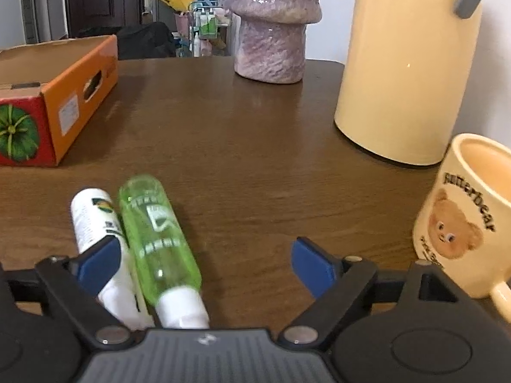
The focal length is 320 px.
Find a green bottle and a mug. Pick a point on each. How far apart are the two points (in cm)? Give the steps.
Green bottle: at (169, 275), depth ≈ 15.2 cm
Mug: at (476, 232), depth ≈ 13.7 cm
Offset in the image plane ≈ 17.8 cm
Depth offset = 15.2 - 13.7 = 1.5 cm
Distance = sqrt(offset in the image plane^2 + depth offset^2) = sqrt(17.8^2 + 1.5^2) = 17.9 cm
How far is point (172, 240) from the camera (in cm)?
16.8
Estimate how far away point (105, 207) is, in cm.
19.4
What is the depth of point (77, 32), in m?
4.276
